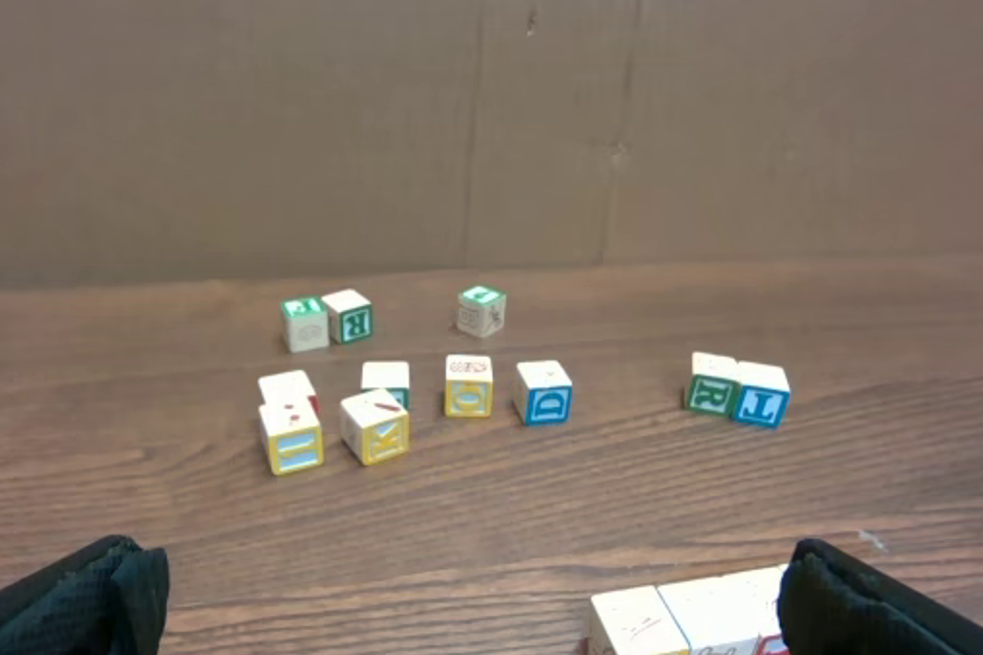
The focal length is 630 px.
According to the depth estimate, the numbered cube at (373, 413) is 37.1 centimeters from the camera.
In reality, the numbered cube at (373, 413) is 4.1 centimeters wide.
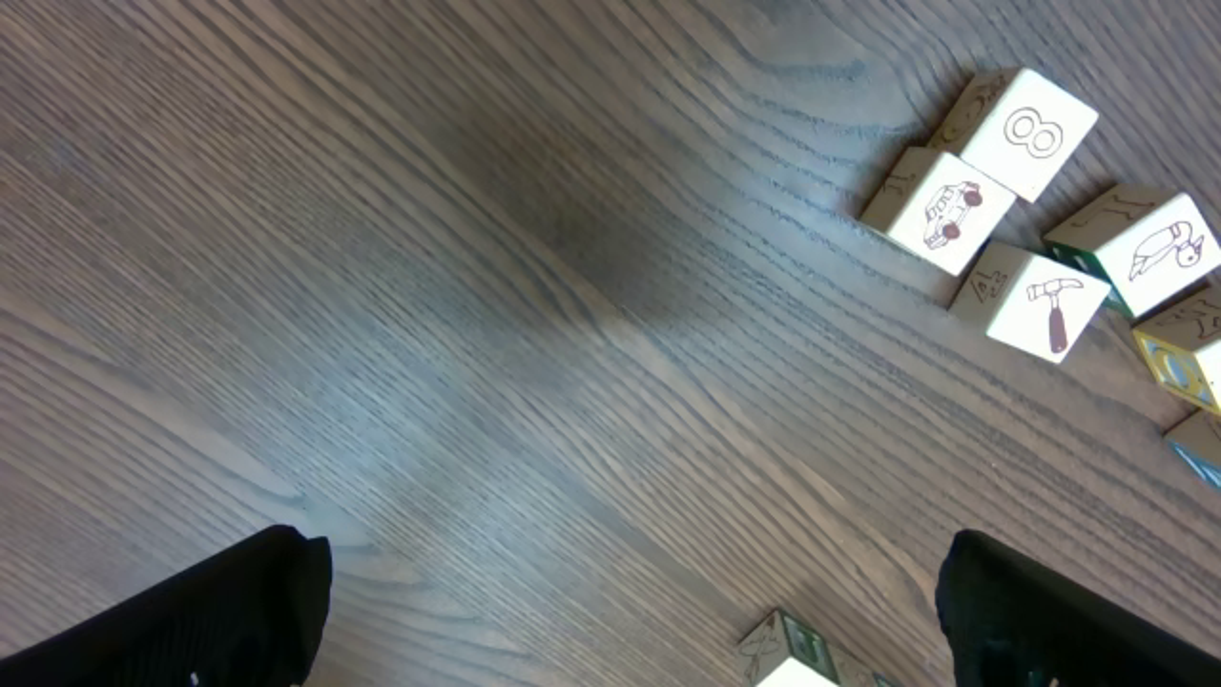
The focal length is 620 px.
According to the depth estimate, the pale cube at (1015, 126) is 18.9 centimeters from the camera.
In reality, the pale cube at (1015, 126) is 3.9 centimeters wide.
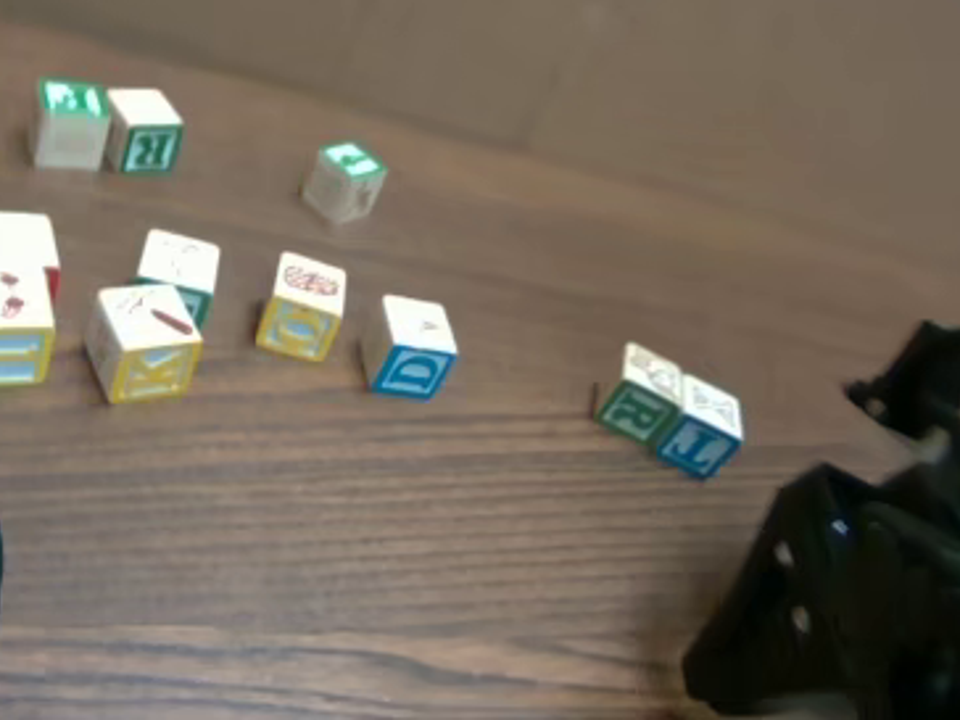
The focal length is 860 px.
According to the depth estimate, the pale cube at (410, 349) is 35.8 centimeters from the camera.
